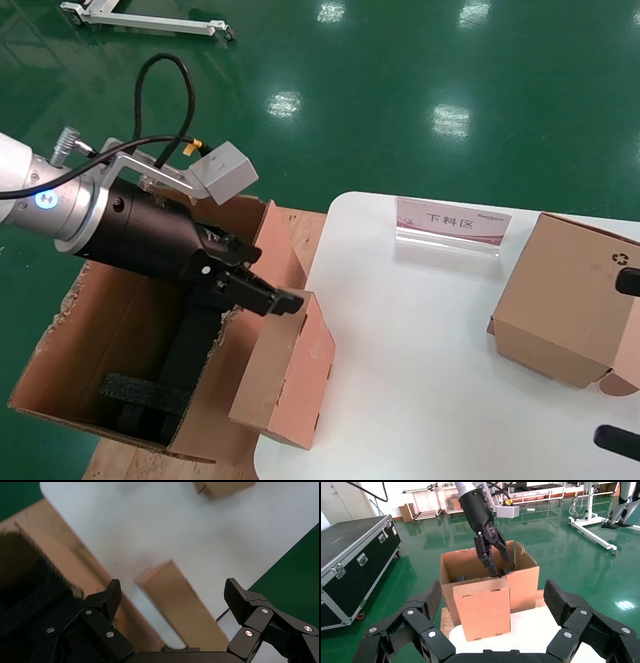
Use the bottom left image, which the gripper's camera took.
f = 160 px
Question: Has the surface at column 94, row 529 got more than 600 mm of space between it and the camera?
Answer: no

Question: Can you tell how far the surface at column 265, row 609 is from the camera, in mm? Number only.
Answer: 108

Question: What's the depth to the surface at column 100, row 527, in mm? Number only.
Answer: 423

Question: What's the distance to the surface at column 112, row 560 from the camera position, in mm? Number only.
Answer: 429

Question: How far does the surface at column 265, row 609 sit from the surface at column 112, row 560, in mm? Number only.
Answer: 379

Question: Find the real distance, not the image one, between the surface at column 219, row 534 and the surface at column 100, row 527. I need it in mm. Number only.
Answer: 333

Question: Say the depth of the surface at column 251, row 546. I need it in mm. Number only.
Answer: 496

